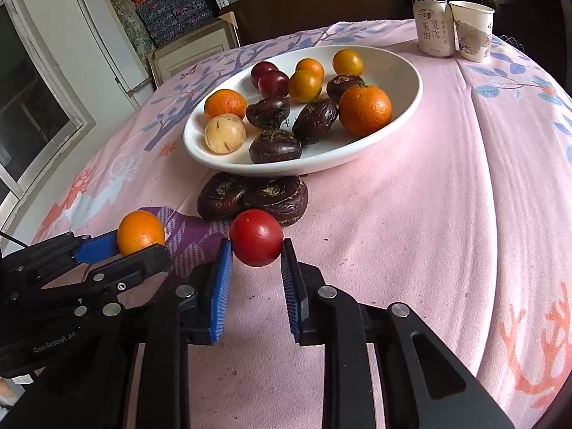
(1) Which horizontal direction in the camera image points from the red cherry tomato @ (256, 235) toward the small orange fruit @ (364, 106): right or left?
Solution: Right.
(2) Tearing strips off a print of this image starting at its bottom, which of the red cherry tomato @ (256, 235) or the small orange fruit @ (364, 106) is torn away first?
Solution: The red cherry tomato.
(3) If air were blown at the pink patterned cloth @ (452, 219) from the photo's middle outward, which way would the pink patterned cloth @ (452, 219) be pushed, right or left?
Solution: Right.
